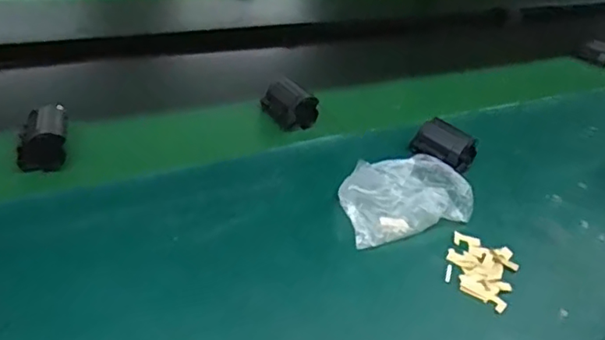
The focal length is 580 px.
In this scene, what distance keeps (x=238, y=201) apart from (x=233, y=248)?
0.198 feet

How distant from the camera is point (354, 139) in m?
0.717

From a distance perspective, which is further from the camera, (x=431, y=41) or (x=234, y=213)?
(x=431, y=41)

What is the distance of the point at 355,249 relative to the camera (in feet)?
1.898

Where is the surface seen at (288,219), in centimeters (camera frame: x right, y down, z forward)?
(-1.5, 5.1, 59.6)

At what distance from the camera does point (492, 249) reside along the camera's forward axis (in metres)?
0.607

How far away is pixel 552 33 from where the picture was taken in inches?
51.07

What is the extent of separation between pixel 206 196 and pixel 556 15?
103.5 centimetres

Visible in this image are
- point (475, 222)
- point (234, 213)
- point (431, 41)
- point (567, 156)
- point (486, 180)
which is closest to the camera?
point (234, 213)

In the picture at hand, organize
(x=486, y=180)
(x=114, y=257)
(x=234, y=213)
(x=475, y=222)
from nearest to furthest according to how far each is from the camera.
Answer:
(x=114, y=257), (x=234, y=213), (x=475, y=222), (x=486, y=180)

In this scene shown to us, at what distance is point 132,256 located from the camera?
0.513 metres

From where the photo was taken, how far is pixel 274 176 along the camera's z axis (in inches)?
25.42

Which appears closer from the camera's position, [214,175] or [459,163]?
[214,175]

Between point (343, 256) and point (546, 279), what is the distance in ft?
0.685

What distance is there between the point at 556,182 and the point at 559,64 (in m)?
0.384

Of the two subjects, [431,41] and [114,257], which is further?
[431,41]

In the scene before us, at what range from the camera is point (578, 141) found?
0.827m

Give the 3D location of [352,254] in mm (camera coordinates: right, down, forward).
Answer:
(49, 83, 574)

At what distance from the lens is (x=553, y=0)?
129.8 centimetres

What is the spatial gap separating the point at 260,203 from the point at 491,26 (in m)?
0.920

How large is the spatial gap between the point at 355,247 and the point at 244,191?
0.130 m

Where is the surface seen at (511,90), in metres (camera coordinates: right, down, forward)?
(0.328, -0.126, 0.918)

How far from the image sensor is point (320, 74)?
1313 millimetres
